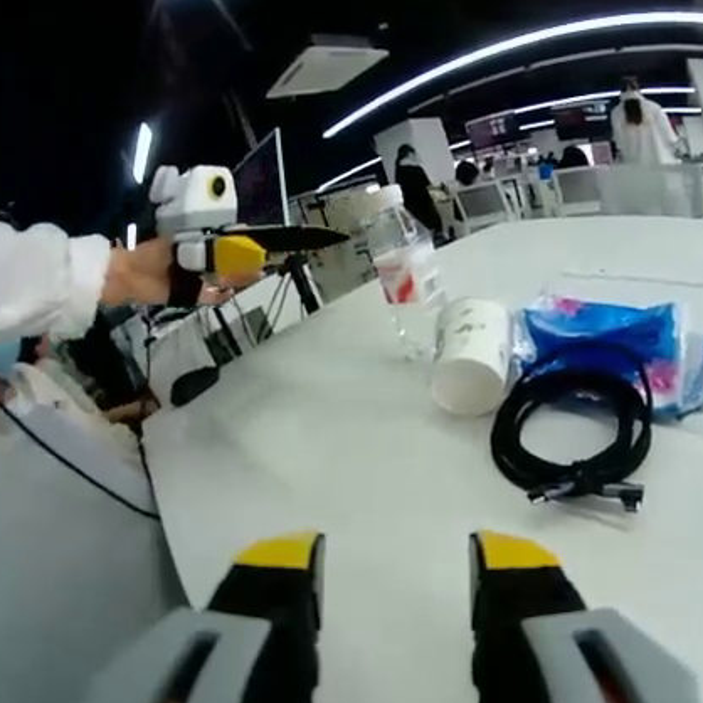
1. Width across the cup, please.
53 millimetres
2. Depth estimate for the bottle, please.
317 millimetres
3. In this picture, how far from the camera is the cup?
232 millimetres
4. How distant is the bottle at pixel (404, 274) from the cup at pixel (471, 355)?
124 millimetres
